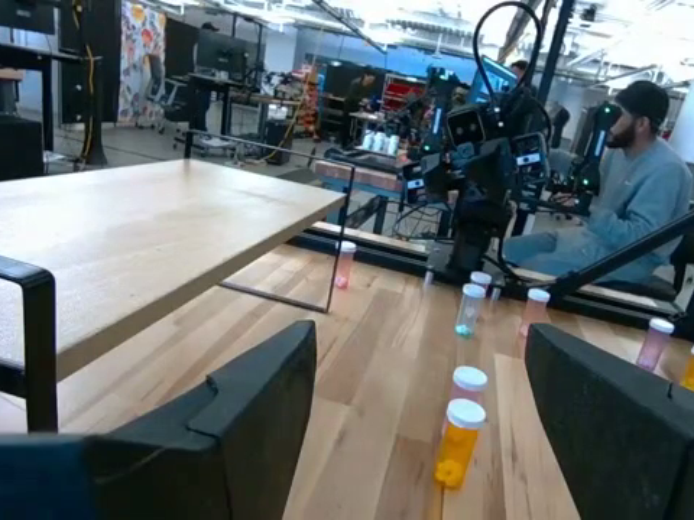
how far the surface at 684,84 from the surface at 140,93
Round it.
Roughly 485 cm

how far the surface at 613,449 from the surface at 234,397
Round it.
Roughly 6 cm

how far the surface at 0,428 from the surface at 104,110
Round it.
Roughly 489 cm

Give me the range from the camera to the surface at 234,397. Round it.
Roughly 7 cm

How far does the camera sit from the surface at 140,93? Round it.
Roughly 455 cm

